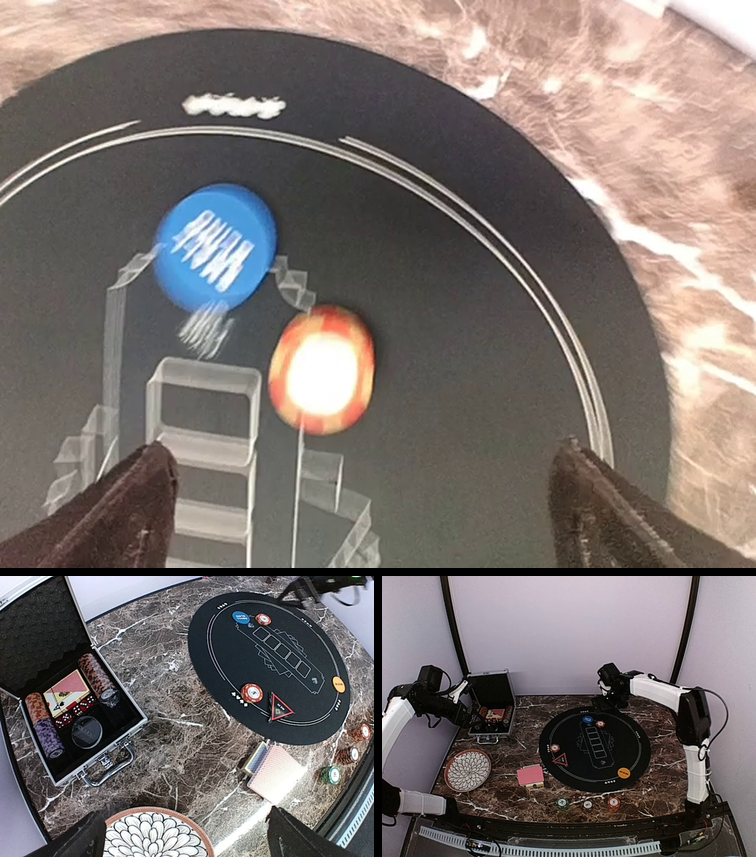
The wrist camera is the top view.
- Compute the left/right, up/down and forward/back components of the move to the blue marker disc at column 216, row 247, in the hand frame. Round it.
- left 6 centimetres, up 0 centimetres, forward 11 centimetres
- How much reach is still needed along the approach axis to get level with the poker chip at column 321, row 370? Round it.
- roughly 8 centimetres
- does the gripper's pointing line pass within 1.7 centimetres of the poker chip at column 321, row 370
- no
